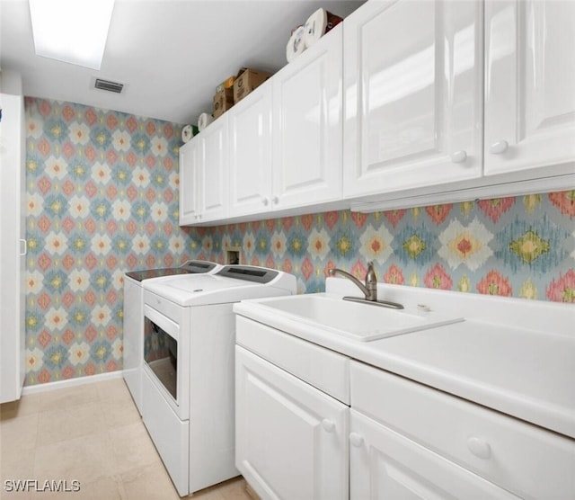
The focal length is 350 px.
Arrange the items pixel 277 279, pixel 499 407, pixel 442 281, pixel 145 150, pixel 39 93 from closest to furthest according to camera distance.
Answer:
pixel 499 407
pixel 442 281
pixel 277 279
pixel 39 93
pixel 145 150

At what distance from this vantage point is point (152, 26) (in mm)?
1821

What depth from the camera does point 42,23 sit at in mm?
1741

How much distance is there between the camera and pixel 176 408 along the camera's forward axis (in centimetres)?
170

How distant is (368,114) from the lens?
4.23 ft

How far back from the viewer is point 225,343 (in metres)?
1.76

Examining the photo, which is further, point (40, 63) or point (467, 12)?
point (40, 63)

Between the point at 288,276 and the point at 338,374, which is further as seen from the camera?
the point at 288,276

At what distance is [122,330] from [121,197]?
3.84 feet

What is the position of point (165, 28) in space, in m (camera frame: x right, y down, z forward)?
(-0.64, -1.16, 1.83)

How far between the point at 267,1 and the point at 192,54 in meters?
0.65

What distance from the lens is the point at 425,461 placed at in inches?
31.1

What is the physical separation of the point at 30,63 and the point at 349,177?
2190 millimetres

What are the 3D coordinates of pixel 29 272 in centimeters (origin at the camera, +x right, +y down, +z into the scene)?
(-201, 17, 273)

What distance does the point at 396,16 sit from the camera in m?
1.17

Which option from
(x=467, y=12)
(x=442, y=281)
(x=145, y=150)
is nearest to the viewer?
(x=467, y=12)

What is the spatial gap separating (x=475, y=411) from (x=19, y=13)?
245 cm

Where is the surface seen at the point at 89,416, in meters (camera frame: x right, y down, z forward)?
(-1.36, 1.15, 2.42)

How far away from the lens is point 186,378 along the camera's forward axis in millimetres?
1660

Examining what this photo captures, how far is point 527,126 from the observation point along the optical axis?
87 centimetres

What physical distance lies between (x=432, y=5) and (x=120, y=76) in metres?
2.08

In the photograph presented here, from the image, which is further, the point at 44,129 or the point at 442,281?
the point at 44,129

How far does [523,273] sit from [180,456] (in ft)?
5.40
